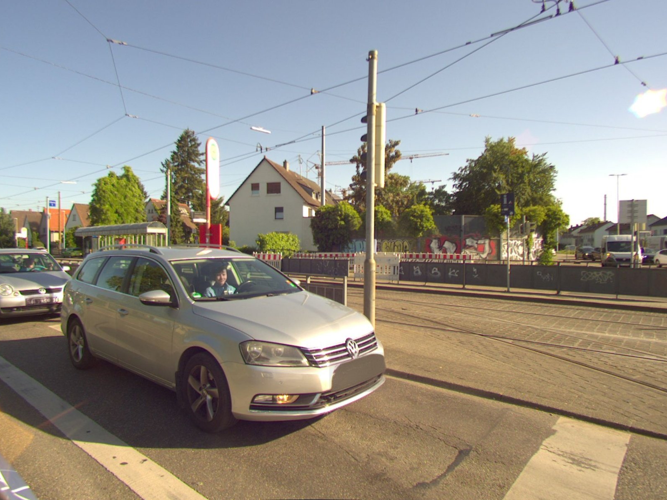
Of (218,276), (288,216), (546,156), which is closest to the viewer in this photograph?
(218,276)

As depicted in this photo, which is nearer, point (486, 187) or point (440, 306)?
point (440, 306)

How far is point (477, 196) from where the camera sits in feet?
169

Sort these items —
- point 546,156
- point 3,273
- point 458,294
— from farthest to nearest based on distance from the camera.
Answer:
point 546,156, point 458,294, point 3,273

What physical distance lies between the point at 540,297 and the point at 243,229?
38695 mm

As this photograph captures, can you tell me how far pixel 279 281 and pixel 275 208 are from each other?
142 feet

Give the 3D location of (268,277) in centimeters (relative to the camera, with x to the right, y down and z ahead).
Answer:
(-77, 31, 488)

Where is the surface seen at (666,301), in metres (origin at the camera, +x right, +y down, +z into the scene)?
(8.55, 1.28, 11.10)

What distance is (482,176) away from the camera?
4945 centimetres

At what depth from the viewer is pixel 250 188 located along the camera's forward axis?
158 ft

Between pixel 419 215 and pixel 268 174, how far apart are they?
24.4 meters

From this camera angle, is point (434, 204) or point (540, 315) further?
point (434, 204)

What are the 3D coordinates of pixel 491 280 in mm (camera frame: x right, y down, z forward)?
(5145, 962, 13847)

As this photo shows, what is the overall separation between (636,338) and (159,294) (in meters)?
7.76

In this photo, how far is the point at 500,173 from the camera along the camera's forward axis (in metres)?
49.4

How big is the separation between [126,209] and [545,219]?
52.5 metres

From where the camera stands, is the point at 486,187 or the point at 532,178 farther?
the point at 486,187

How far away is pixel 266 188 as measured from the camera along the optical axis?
156 feet

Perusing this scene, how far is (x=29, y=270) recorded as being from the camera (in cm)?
939

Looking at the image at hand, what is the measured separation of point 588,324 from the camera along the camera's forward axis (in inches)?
348

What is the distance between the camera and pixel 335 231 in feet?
99.0

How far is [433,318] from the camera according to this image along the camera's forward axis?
9.18 meters

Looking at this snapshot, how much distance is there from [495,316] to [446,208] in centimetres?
4492
